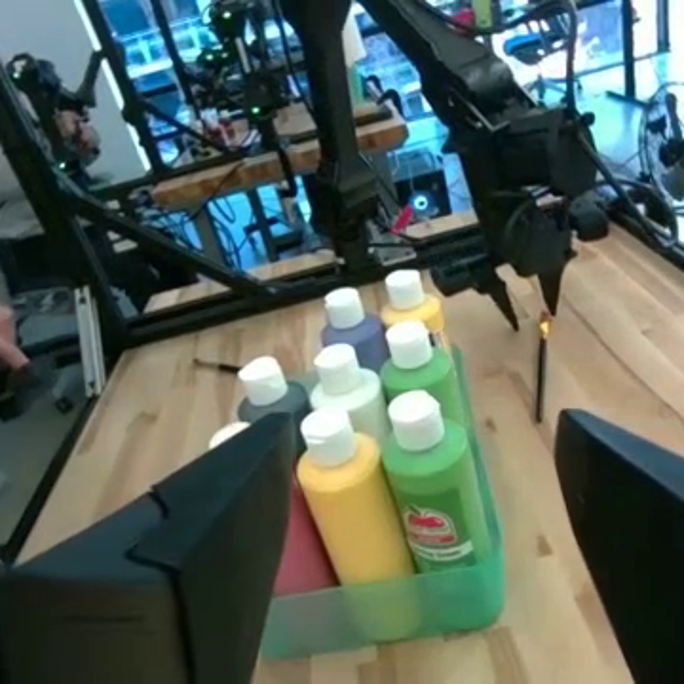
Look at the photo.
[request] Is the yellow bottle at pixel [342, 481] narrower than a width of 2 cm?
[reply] No.
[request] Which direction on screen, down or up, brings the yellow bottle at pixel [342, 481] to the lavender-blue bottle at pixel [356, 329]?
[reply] up
